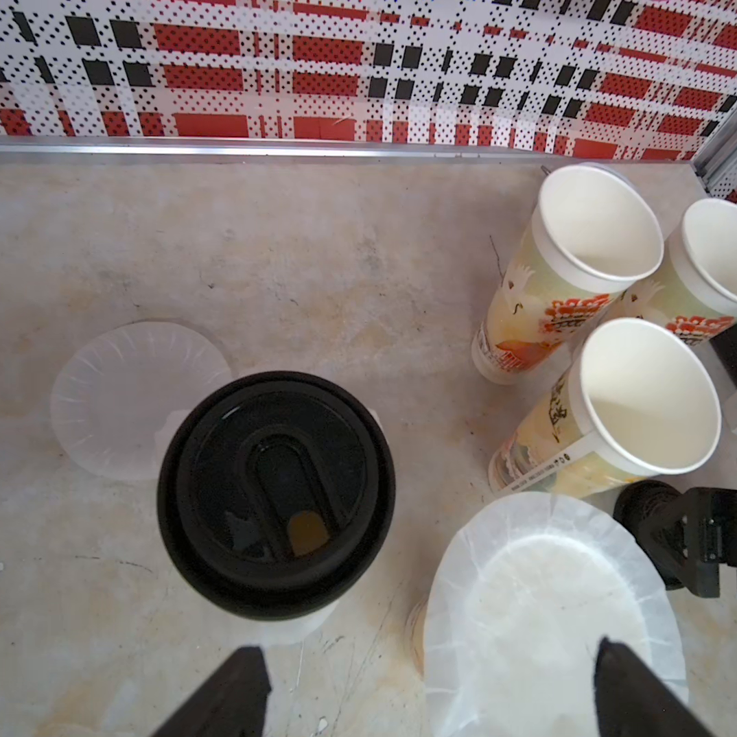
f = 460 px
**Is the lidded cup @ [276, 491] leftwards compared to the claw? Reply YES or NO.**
YES

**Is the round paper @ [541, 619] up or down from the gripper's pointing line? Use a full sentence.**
In the gripper's own frame, the vertical direction toward the round paper @ [541, 619] is down.

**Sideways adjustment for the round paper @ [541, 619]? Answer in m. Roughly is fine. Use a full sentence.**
For the fingers to line up with the round paper @ [541, 619], the hand should shift 0.05 m right.

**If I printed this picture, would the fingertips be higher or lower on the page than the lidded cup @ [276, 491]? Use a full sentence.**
In the picture, the fingertips appear lower than the lidded cup @ [276, 491].

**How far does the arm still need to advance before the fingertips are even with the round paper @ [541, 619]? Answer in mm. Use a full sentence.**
The gripper's remaining advance to be level with the round paper @ [541, 619] is 71 mm.

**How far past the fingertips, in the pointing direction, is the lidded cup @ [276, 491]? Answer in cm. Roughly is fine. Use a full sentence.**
Along the tool axis, the lidded cup @ [276, 491] sits beyond the tool tip by 8 cm.

